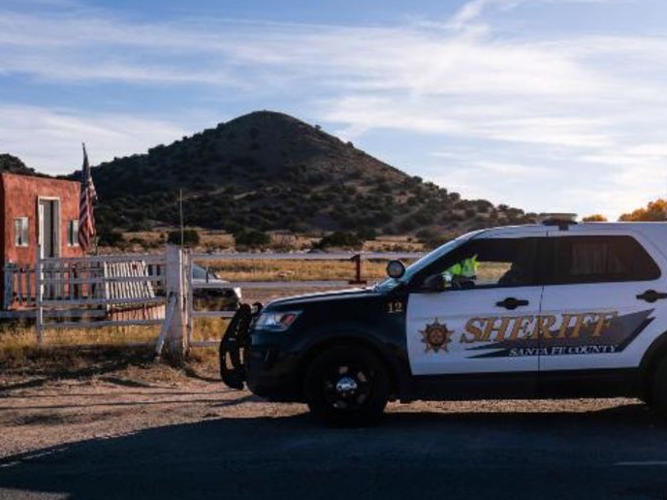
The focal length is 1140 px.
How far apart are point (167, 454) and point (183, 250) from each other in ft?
22.4

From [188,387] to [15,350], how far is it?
3.20 metres

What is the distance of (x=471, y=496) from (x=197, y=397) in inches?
223

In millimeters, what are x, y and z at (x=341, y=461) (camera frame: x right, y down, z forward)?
(65, 1681, 8987)

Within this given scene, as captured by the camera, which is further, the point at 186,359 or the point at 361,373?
the point at 186,359

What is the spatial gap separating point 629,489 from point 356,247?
50137 mm

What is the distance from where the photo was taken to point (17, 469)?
8.97 m

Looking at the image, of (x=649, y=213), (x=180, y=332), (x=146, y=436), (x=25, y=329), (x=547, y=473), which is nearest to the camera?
(x=547, y=473)

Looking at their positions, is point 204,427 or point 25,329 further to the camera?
point 25,329

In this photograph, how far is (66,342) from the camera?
16500 mm

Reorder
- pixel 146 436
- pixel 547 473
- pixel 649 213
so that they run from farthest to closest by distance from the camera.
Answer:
pixel 649 213 > pixel 146 436 > pixel 547 473

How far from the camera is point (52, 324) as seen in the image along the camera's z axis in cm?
1783

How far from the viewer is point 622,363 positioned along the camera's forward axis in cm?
1032

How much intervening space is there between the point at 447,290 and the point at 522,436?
1.49 meters

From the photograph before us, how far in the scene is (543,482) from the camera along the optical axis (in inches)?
324

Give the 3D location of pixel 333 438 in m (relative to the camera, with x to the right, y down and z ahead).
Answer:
(0.00, 1.65, 9.90)

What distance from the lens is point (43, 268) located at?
18.0m

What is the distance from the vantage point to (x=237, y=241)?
203ft

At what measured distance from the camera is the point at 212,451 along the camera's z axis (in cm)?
956

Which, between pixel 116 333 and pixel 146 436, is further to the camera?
pixel 116 333

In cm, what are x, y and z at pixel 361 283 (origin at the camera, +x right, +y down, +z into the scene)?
(36, 44, 1484)

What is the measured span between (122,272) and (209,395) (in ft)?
35.6

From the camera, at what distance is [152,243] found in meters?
60.7
